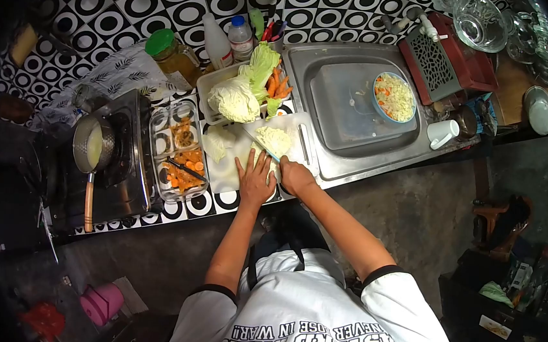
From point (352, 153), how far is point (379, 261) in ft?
1.528

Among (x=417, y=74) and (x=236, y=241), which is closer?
(x=236, y=241)

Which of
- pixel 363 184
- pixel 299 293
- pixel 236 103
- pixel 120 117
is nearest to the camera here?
pixel 299 293

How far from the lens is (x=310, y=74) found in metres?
0.650

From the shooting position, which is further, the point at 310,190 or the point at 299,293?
the point at 310,190

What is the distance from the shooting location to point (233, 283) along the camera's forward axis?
1.114 ft

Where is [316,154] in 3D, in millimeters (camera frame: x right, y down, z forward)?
(128, -50, 590)

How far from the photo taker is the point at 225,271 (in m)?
0.346

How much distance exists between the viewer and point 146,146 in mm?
528

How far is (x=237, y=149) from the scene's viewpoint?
581mm

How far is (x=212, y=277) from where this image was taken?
0.330 meters

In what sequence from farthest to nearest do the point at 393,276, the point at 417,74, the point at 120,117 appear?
the point at 417,74
the point at 120,117
the point at 393,276

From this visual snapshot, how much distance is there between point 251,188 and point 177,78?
38.9cm

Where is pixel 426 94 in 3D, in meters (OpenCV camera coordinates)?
(0.592, -0.301, 0.564)

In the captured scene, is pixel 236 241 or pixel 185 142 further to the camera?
pixel 185 142

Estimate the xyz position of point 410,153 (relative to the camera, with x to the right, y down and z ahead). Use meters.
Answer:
(0.500, -0.066, 0.606)

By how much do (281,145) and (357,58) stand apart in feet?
1.465

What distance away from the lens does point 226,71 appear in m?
0.528

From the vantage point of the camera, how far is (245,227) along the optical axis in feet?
1.584

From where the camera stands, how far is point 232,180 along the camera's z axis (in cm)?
58.5

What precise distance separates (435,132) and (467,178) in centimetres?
191.5

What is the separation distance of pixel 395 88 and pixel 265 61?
40.7cm

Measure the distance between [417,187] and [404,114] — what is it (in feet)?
4.393
